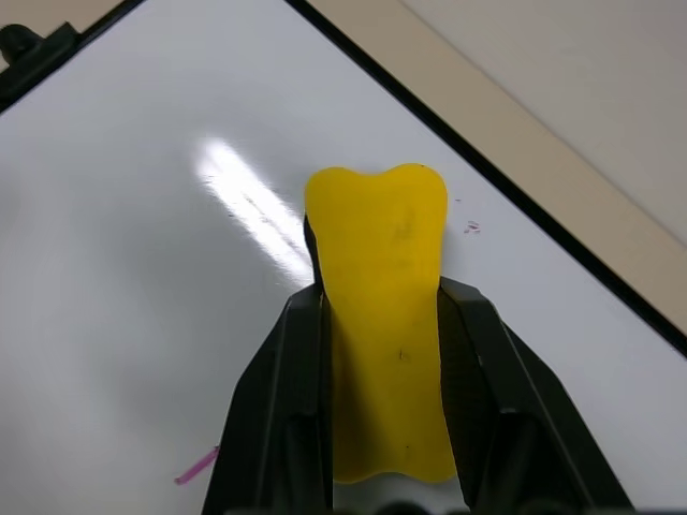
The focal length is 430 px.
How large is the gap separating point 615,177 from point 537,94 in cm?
3.5

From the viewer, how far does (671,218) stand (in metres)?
0.125

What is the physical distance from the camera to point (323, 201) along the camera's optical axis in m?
0.095

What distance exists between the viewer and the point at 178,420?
112mm

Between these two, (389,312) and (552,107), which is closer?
(389,312)

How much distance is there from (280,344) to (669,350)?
0.108 meters

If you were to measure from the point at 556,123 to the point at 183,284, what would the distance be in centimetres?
12.4

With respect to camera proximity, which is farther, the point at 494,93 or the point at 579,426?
the point at 494,93

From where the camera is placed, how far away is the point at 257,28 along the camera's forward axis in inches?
5.31

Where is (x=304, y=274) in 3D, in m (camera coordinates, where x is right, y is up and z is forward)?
(-0.009, -0.005, 0.121)

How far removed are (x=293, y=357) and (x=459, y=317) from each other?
0.031 metres

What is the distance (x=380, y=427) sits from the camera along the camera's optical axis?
88mm

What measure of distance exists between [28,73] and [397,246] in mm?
128

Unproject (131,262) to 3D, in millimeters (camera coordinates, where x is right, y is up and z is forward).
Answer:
(-59, -2, 122)

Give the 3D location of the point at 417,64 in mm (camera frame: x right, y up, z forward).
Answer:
(26, 62, 136)

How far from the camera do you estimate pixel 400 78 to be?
5.30 inches

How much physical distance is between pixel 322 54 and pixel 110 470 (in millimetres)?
134

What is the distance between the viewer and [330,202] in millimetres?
95

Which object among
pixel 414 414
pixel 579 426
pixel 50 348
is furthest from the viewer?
pixel 50 348

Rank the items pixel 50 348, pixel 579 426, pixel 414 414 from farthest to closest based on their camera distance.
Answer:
pixel 50 348 > pixel 414 414 > pixel 579 426

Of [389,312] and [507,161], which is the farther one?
[507,161]

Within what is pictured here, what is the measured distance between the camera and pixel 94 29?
0.445 ft

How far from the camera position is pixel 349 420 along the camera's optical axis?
89 millimetres
